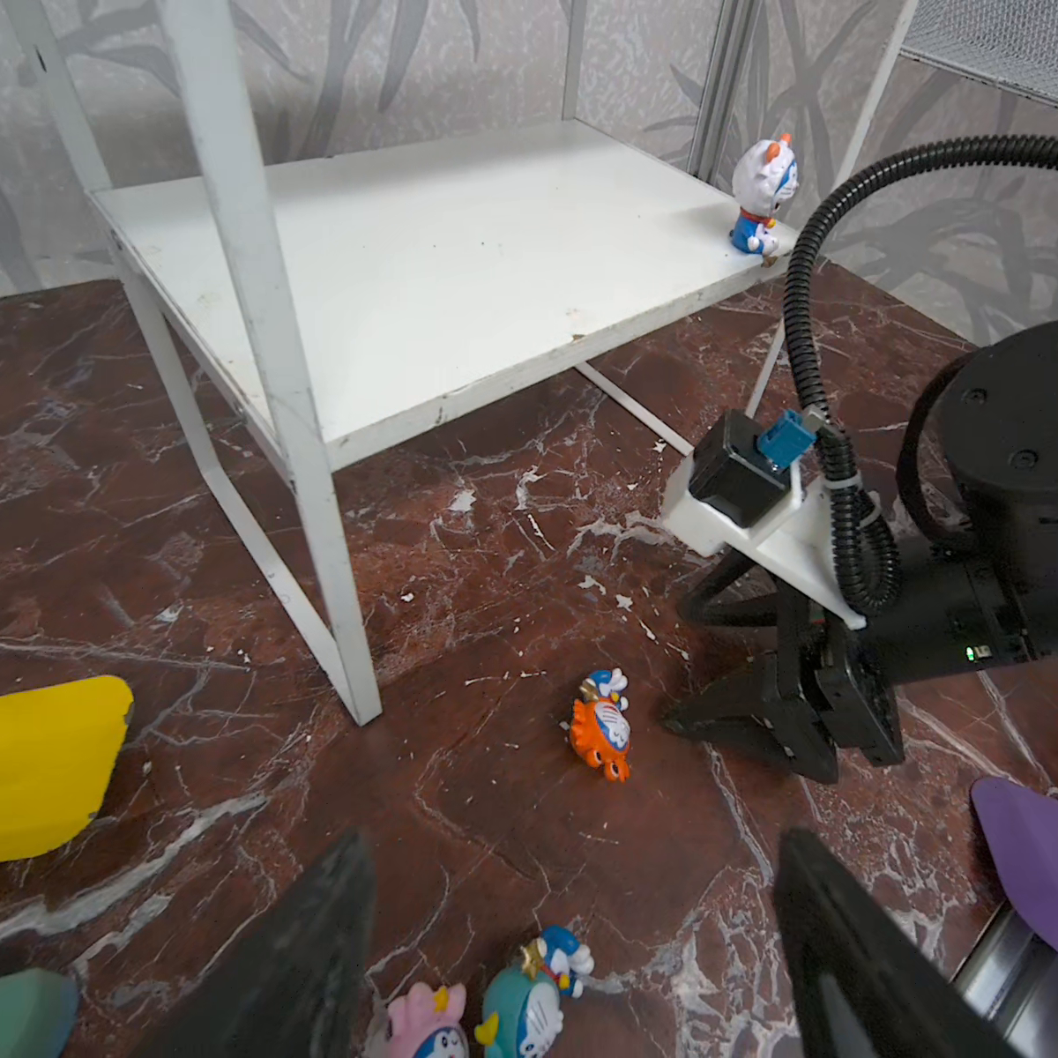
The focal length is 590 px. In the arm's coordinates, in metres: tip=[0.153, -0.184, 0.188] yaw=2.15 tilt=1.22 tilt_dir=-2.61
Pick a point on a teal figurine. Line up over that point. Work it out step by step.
Teal figurine: at (526, 999)
Where the gripper would land: (510, 1006)
Gap right in the image ≈ 0.005 m
Gap up in the image ≈ 0.003 m
Image right, in the arm's axes = (cos(yaw), sin(yaw)) = (cos(2.15), sin(2.15)) = (-0.547, 0.837)
Image up, in the arm's axes = (-sin(yaw), cos(yaw)) = (-0.837, -0.547)
Move = gap right · image right + gap up · image up = 0.005 · (-0.547, 0.837) + 0.003 · (-0.837, -0.547) = (-0.005, 0.003) m
Goal = tip + move = (0.153, -0.184) + (-0.005, 0.003) = (0.148, -0.181) m
Distance to move = √((-0.005)² + 0.003²) = 0.006 m
Lined up to begin with (within 0.02 m)? 0.006 < 0.02, so yes
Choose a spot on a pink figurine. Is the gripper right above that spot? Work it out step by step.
Pink figurine: at (428, 1021)
Where the gripper would land: (510, 1006)
Gap right in the image ≈ -0.028 m
Gap up in the image ≈ -0.003 m
Image right, in the arm's axes = (cos(yaw), sin(yaw)) = (cos(2.15), sin(2.15)) = (-0.547, 0.837)
Image up, in the arm's axes = (-sin(yaw), cos(yaw)) = (-0.837, -0.547)
Move = gap right · image right + gap up · image up = -0.028 · (-0.547, 0.837) + (-0.003) · (-0.837, -0.547) = (0.018, -0.022) m
Goal = tip + move = (0.153, -0.184) + (0.018, -0.022) = (0.171, -0.206) m
Distance to move = √(0.018² + (-0.022)²) = 0.028 m
Lined up (within 0.02 m)? 0.028 ≥ 0.02, so no
